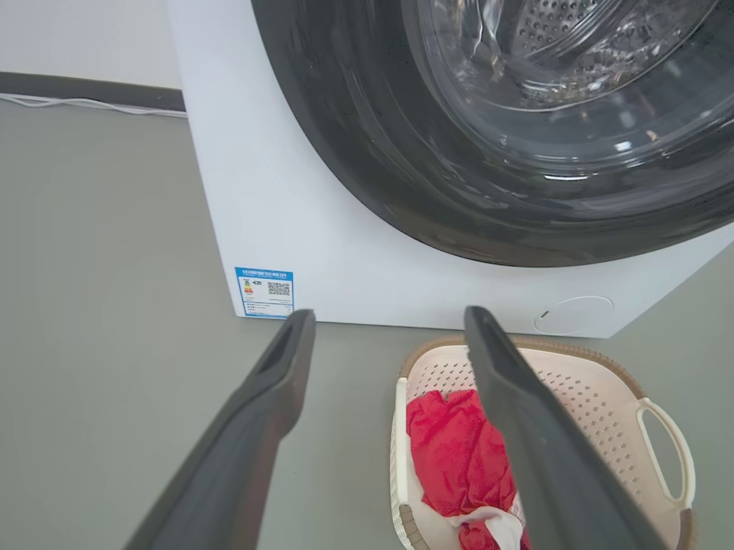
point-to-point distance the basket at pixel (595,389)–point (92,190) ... 0.837 meters
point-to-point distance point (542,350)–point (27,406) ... 0.611 meters
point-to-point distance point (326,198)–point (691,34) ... 0.324 meters
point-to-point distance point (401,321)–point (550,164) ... 0.301 meters
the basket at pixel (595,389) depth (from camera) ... 0.443 meters
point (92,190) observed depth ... 0.662 meters
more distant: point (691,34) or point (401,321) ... Point (401,321)
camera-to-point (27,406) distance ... 0.457 meters
